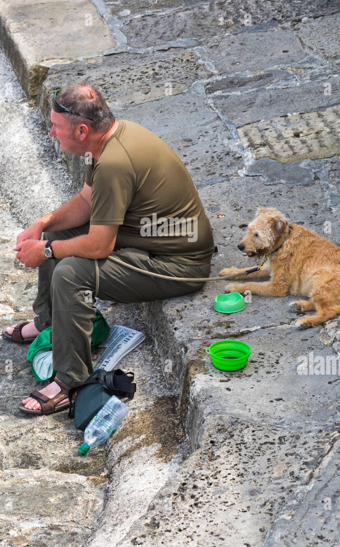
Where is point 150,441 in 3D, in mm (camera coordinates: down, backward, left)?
(787, -7047, 94)

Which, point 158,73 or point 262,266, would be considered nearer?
point 262,266

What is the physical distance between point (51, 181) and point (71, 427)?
413cm

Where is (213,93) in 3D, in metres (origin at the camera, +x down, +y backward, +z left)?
(-1.37, -11.40, -0.33)

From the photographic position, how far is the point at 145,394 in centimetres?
777

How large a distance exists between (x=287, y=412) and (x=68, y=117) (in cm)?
210

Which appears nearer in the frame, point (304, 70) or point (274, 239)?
point (274, 239)

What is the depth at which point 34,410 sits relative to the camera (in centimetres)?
782

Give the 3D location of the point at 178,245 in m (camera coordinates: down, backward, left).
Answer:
(-0.15, -8.06, -0.05)

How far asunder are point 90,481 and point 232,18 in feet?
22.8

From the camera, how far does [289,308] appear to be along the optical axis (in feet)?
25.4

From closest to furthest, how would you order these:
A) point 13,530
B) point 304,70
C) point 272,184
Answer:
point 13,530 < point 272,184 < point 304,70

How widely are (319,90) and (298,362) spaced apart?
4.56 metres

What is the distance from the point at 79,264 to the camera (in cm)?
770

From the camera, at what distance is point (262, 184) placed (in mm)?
9517

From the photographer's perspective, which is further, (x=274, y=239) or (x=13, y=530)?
(x=274, y=239)

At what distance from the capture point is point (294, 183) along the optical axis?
30.9 ft

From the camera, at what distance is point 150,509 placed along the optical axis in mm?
5649

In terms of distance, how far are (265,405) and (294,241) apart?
1.72 meters

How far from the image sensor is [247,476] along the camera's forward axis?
5738mm

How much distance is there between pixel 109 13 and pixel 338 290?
699 cm

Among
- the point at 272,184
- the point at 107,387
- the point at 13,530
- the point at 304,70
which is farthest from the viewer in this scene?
the point at 304,70

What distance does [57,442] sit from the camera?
298 inches
